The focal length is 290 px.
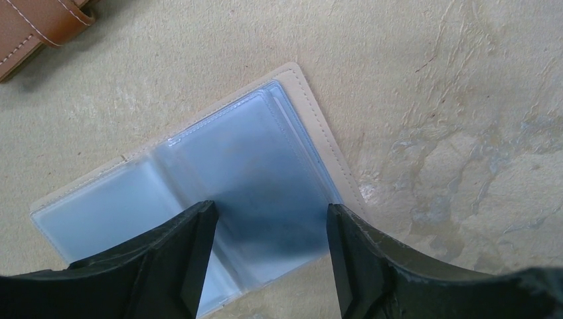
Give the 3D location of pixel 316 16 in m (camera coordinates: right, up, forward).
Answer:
(0.015, 0.072, 0.142)

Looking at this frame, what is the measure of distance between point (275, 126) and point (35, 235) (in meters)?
0.15

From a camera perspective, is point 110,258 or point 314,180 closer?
point 110,258

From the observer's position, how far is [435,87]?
0.15 metres

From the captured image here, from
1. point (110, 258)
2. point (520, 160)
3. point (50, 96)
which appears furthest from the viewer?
point (520, 160)

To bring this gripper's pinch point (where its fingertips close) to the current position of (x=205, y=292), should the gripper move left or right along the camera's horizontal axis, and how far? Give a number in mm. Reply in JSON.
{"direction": "left", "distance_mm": 39}

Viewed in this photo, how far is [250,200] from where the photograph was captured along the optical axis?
0.15 meters

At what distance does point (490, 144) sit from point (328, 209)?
0.335 ft

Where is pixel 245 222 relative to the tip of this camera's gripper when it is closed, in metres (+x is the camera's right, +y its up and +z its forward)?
(-0.015, -0.009, 0.010)

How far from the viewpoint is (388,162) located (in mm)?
161

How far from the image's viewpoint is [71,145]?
0.485 feet

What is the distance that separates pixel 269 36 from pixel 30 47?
0.341ft

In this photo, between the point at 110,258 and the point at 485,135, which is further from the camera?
the point at 485,135

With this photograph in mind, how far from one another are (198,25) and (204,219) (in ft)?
0.31

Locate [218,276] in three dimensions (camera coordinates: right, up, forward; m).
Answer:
(-0.039, -0.065, 0.163)

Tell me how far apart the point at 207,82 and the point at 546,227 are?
221 mm

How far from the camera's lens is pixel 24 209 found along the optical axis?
0.503 ft

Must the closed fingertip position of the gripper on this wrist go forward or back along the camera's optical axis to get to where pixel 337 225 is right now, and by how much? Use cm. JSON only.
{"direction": "back", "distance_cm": 2.5}

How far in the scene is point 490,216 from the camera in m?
0.17

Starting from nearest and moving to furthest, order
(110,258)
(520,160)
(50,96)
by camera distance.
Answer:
(110,258) < (50,96) < (520,160)

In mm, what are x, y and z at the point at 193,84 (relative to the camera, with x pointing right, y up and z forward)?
(-47, 39, 145)

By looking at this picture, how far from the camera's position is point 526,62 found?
0.15 meters

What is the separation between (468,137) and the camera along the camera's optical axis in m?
0.16

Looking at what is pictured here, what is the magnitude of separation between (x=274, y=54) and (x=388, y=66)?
0.06 metres

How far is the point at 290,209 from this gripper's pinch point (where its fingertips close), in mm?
14

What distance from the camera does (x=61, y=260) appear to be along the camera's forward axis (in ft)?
0.53
